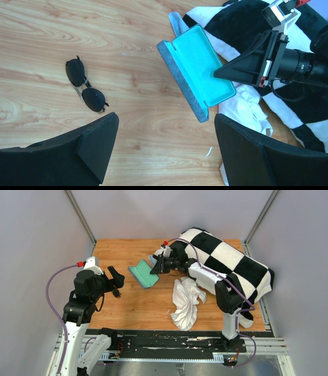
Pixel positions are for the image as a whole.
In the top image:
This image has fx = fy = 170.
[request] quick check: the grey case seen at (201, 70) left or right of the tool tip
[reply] right
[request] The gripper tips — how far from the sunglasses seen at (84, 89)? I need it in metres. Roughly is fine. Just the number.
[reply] 0.30
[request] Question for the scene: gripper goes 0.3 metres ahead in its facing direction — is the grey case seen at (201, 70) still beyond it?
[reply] no
